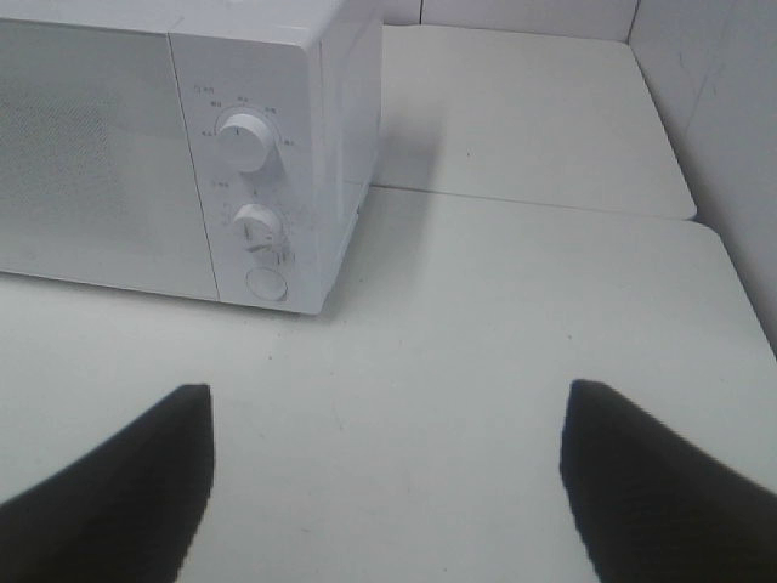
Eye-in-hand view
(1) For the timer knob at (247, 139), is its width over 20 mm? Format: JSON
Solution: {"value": true}
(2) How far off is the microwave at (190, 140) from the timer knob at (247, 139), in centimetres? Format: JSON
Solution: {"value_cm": 5.5}
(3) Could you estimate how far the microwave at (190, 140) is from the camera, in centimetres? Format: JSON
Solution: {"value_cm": 44.3}
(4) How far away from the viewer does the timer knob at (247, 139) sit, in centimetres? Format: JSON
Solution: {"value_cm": 41.6}
